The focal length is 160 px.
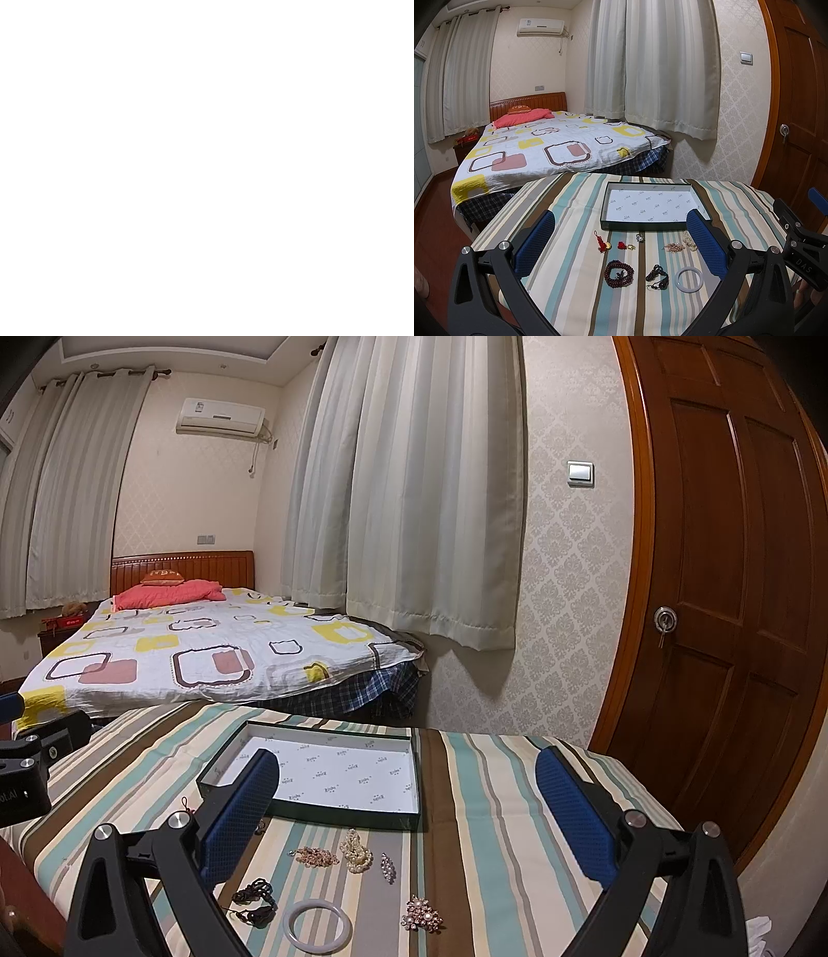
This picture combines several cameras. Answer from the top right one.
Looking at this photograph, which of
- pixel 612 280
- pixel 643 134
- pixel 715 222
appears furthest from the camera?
pixel 643 134

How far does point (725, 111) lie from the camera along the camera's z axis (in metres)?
0.839

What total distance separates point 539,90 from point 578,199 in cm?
259.6

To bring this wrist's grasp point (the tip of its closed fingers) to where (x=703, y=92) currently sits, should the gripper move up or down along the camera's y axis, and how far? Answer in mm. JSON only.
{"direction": "up", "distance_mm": 499}

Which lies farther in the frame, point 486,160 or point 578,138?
point 578,138

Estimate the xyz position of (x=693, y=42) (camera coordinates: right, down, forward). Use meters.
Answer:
(0.474, -0.811, 0.720)

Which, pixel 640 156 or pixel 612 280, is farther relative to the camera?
pixel 640 156

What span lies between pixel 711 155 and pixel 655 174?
55.7cm

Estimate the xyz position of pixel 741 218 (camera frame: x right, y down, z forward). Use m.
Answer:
(0.435, 0.186, 0.431)

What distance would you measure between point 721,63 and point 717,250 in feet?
3.809

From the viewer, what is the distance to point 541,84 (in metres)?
2.276

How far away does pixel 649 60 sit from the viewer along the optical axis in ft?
3.410

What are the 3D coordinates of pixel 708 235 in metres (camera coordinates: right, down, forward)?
(0.053, 0.042, 0.080)

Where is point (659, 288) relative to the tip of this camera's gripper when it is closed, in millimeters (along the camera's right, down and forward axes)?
(81, 219, 125)

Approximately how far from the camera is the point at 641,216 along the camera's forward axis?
475 millimetres

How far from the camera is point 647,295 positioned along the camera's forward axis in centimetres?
24.5

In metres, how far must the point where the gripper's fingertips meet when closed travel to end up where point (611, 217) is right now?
0.361

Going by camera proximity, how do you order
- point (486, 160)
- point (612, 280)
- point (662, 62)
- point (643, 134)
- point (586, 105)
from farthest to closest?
point (586, 105), point (643, 134), point (662, 62), point (486, 160), point (612, 280)

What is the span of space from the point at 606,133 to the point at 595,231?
2.901ft

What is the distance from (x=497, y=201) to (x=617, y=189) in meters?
0.566

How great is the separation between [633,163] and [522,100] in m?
2.259

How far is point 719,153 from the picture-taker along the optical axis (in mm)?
959

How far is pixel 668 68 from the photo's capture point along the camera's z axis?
965mm

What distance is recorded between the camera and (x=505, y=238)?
0.338 m

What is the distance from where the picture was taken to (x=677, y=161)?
126.3 centimetres

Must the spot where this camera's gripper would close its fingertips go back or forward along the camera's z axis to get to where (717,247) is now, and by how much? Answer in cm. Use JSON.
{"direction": "back", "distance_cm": 6.3}

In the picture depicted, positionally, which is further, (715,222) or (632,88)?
(632,88)
